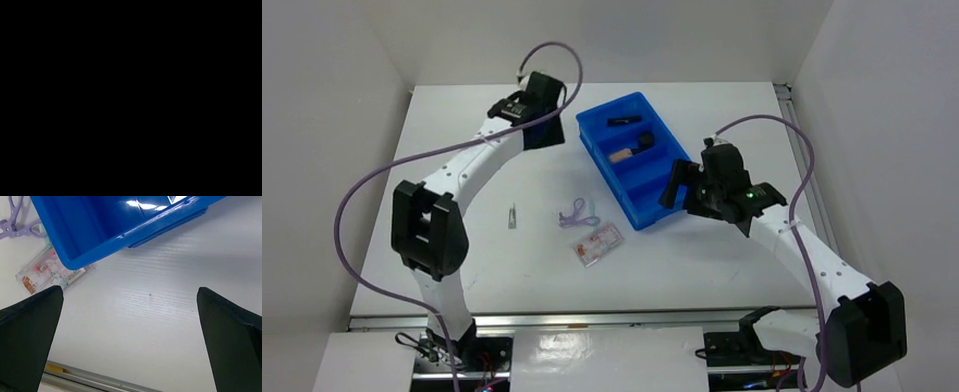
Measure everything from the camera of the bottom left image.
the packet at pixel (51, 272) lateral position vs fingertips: left 11.3 cm
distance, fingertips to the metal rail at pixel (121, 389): 25.9 cm
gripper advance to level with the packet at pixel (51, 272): 11.5 cm
